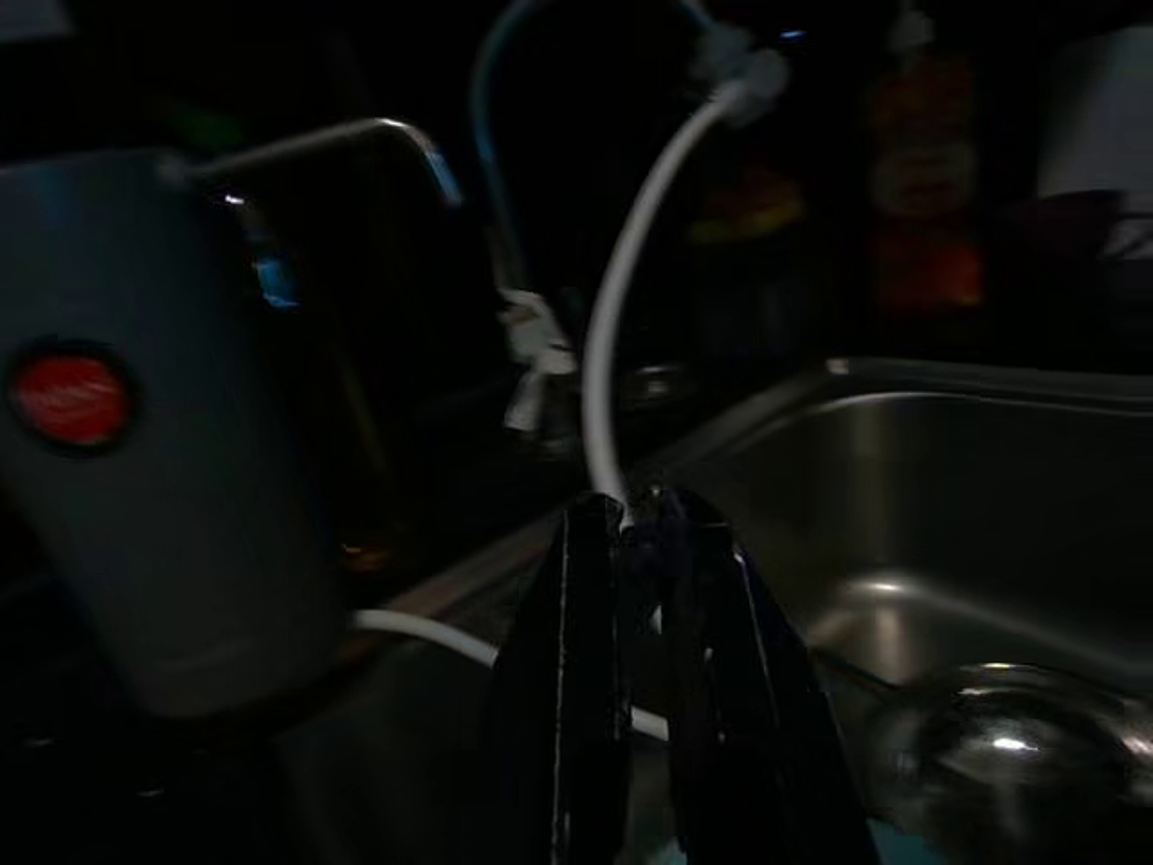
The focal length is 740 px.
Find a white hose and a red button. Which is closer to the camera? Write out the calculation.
White hose: pixel (370, 620), depth: about 41.7 cm
Red button: pixel (69, 397), depth: about 29.2 cm
Depths: 29.2 < 41.7
Answer: red button
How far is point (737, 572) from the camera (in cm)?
8.4
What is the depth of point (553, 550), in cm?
9.4
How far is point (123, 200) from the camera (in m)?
0.289
